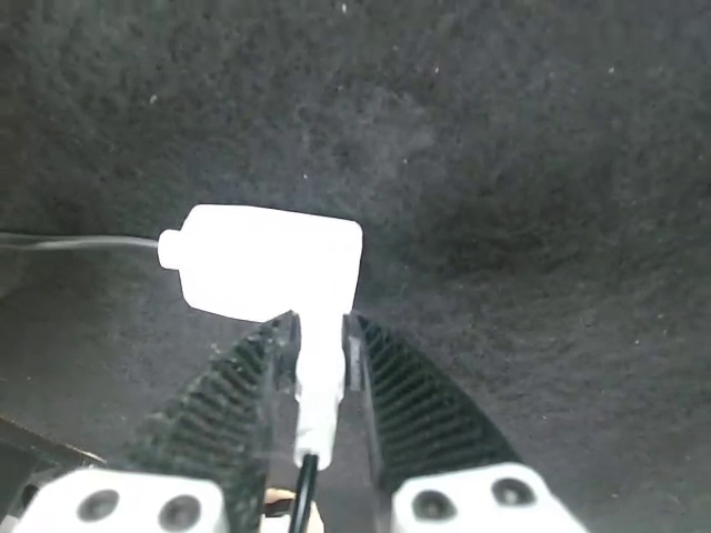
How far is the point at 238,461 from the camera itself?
0.077 m

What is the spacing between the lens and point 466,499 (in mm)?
73

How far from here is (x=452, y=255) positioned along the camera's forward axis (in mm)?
141

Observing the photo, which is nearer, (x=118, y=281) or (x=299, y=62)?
(x=299, y=62)

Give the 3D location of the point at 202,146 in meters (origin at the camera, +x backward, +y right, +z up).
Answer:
(-0.129, -0.038, 0.029)

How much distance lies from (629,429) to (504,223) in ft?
0.338

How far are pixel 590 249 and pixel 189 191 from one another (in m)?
0.109

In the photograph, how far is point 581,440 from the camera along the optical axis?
18.8 cm

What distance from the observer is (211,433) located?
82 mm

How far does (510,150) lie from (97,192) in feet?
0.368

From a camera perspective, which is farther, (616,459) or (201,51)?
(616,459)

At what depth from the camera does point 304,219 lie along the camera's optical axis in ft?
0.447

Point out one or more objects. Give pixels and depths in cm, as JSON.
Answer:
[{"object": "white outlet socket", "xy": [266, 267], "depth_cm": 13.1}, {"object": "white two-prong plug", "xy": [321, 383], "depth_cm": 11.8}]

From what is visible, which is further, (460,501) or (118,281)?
(118,281)

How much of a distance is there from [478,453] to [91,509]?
59mm

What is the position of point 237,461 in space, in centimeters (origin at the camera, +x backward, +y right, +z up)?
(-7.7, -1.7, -3.1)

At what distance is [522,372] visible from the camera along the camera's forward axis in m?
0.168

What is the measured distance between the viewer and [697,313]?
0.144m
